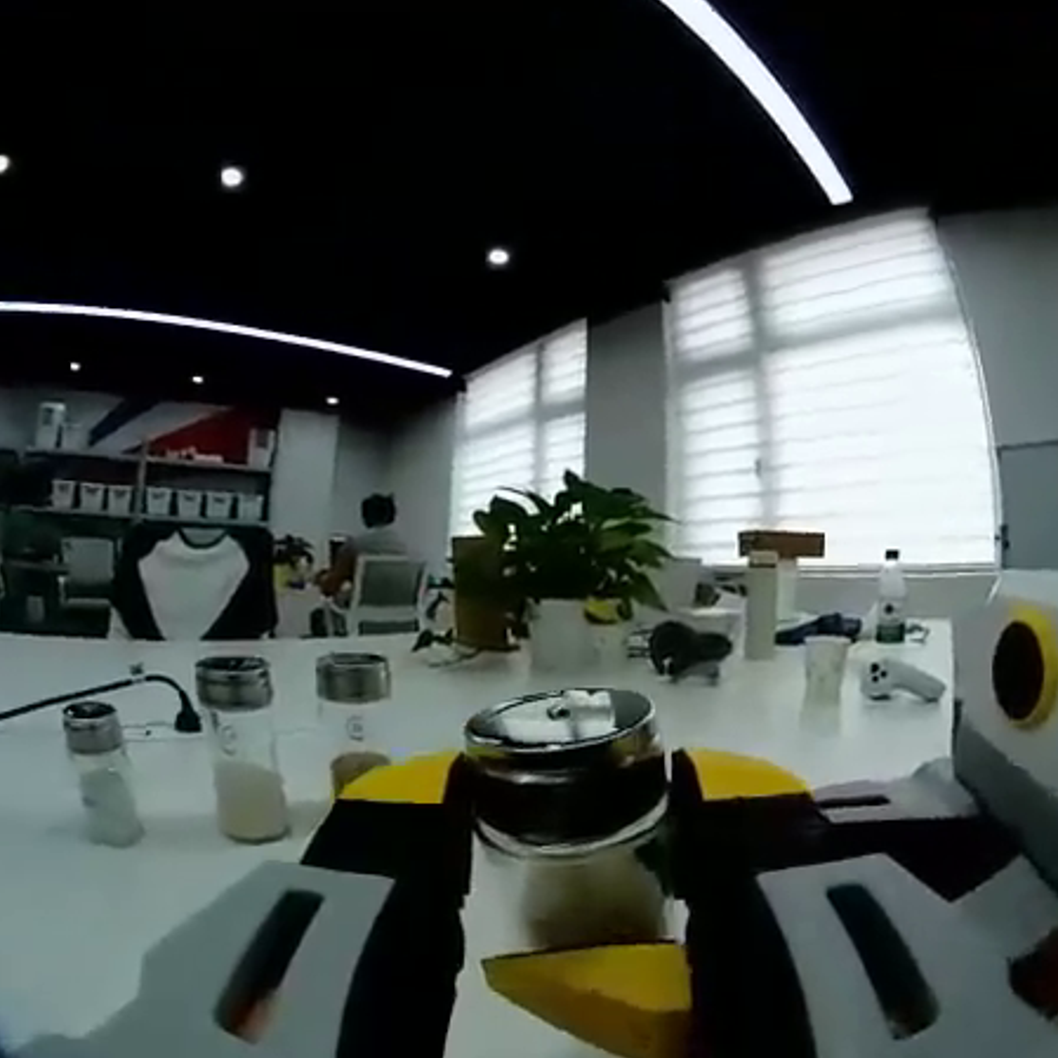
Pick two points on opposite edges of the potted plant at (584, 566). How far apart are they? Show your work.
Actual size ~ 32.7 cm
Edges: (499, 594), (658, 543)
Apparent size = sqrt((658 - 499)**2 + (594 - 543)**2) = 167 px
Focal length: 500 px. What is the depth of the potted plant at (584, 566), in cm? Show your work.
Distance from the camera = focal length * actual size / apparent size = 500 * 32.7 / 167 = 97.9 cm
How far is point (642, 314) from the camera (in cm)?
287.5
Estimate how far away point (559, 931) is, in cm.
8.8
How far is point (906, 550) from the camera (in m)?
1.778
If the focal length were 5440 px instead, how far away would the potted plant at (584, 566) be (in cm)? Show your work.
Distance from the camera = focal length * actual size / apparent size = 5440 * 32.7 / 167 = 1065.2 cm
